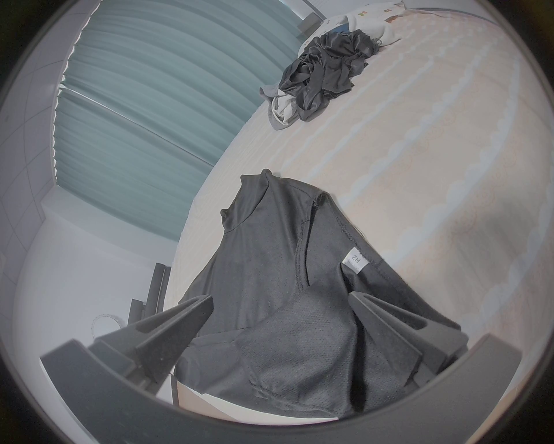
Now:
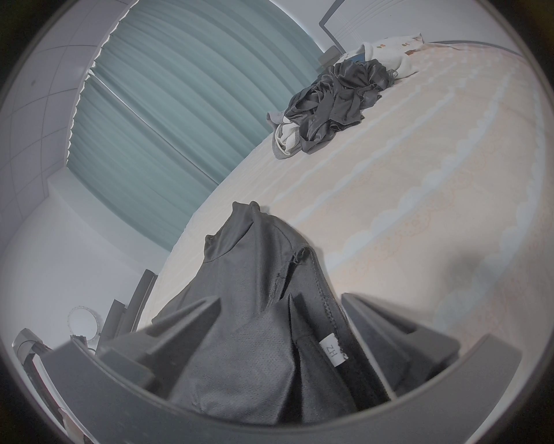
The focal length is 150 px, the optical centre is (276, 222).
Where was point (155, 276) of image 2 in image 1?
[167, 267]
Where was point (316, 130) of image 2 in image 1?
[312, 99]
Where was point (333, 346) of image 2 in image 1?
[357, 255]
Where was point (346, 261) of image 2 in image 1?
[354, 198]
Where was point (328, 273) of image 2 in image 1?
[342, 209]
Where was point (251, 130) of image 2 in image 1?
[239, 107]
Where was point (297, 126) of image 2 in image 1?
[293, 97]
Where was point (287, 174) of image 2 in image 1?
[289, 142]
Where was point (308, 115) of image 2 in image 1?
[301, 86]
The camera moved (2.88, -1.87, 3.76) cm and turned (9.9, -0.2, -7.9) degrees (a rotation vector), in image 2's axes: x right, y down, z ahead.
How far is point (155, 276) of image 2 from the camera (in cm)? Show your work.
Match in image 1: (167, 267)
Lens distortion: too large to triangulate
Depth by eye: about 180.9 cm
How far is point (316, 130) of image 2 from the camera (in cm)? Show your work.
Match in image 1: (312, 99)
Lens distortion: too large to triangulate
Depth by eye: about 25.0 cm
